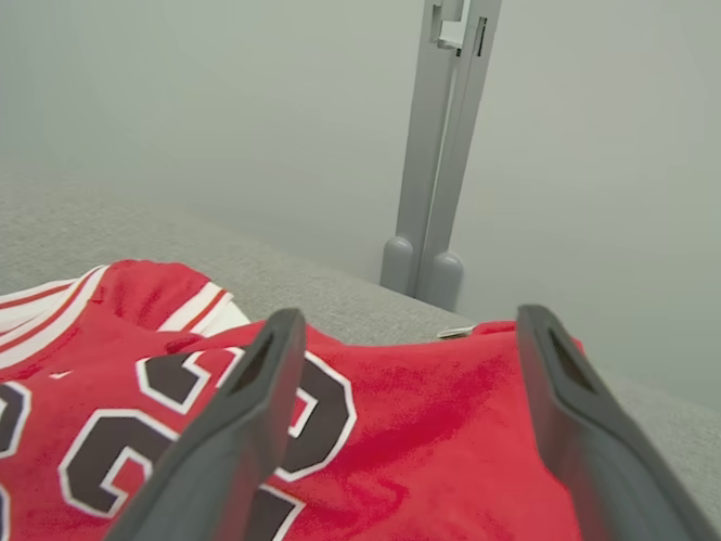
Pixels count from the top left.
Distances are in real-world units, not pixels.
The distance from point (471, 381) to point (187, 44) is 62 centimetres.
The distance between the lens and point (378, 261) is 71 centimetres.
The distance from the camera to point (471, 381) comes out to 26 centimetres.
Looking through the camera, point (681, 93) is about 45 centimetres away.
The depth of point (464, 165) exceeds that of point (346, 487) by 38 centimetres.
Along the camera's viewing axis, point (47, 192) is 44 centimetres out.
The image puts point (187, 44) at a depth of 69 centimetres.
